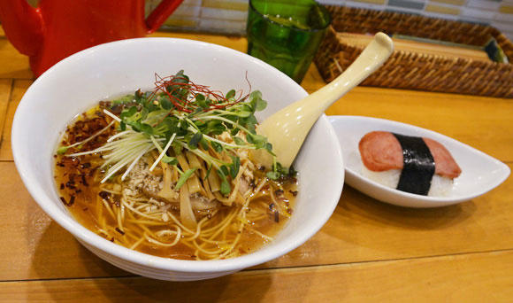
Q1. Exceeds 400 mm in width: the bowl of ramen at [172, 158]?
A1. No

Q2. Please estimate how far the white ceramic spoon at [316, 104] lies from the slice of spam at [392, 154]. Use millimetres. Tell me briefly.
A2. Around 85 mm.

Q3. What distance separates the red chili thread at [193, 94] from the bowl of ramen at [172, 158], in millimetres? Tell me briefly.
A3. Best guess: 58 mm.

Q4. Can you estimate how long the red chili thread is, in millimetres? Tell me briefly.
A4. Probably 59 mm.

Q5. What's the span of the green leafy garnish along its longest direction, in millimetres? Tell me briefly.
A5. It's 125 mm long.

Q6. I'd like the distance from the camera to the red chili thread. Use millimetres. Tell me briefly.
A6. Close to 321 mm.

